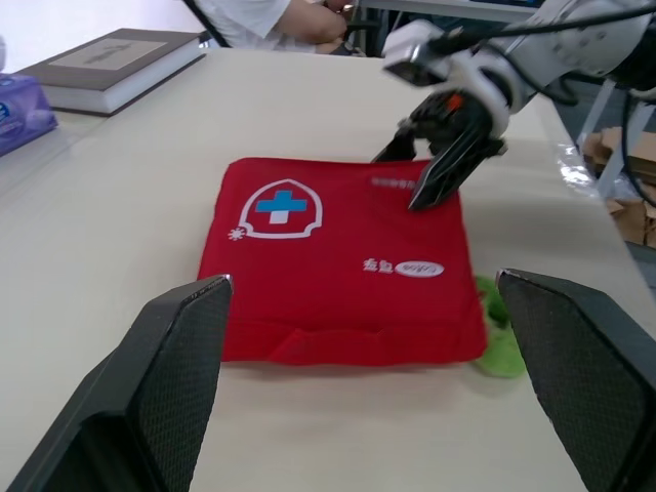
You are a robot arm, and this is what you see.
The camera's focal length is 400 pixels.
**Question:** Point [88, 134] or point [14, 227], farther from camera?
**Answer:** Point [88, 134].

**Question:** Going by depth from the camera, is point [107, 127] the nearer one relative to point [261, 37]? True or false?
**Answer:** True.

**Question:** Of point [276, 242] and point [515, 315], which is a longer way from the camera?
**Answer:** Point [276, 242].

**Question:** Camera distance of point [620, 458]? Give it in centimetres. Spell it out.
**Answer:** Six centimetres.

